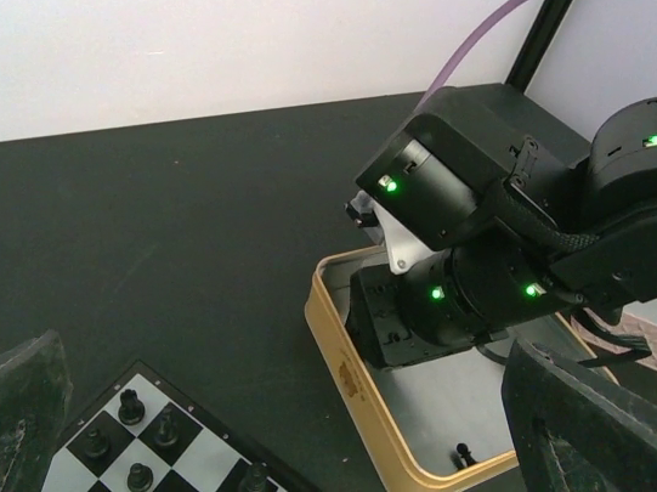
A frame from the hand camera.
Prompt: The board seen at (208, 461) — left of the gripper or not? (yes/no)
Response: Yes

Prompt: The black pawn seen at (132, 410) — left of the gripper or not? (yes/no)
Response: Yes

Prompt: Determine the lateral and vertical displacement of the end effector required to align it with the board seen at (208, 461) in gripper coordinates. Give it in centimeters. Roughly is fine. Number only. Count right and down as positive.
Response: -5, 21

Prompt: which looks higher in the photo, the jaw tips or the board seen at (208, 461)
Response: The jaw tips

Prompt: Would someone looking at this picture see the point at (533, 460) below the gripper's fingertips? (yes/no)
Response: Yes

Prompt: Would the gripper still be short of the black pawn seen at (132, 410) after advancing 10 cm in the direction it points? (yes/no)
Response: Yes

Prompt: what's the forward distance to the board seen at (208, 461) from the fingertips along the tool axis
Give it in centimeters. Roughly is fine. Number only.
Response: 13

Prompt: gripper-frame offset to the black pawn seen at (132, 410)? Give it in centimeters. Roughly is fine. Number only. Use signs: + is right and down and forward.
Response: -11, 19, 15

